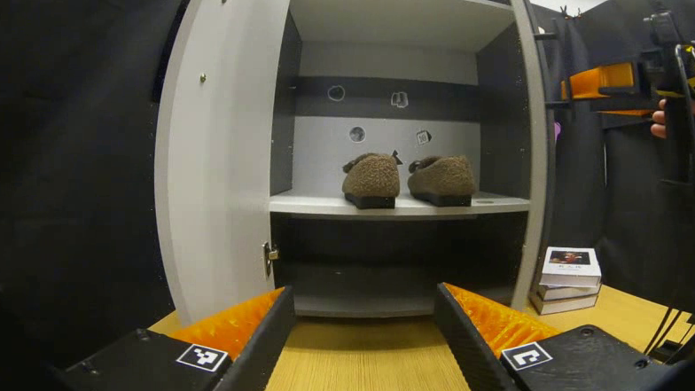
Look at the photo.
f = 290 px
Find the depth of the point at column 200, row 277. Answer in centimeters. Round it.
Approx. 25 cm

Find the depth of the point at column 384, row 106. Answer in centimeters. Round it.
Approx. 72 cm

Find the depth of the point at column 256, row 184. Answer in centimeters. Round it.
Approx. 42 cm

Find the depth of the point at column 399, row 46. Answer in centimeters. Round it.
Approx. 66 cm

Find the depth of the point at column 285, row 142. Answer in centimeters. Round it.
Approx. 64 cm

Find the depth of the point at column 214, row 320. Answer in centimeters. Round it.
Approx. 11 cm

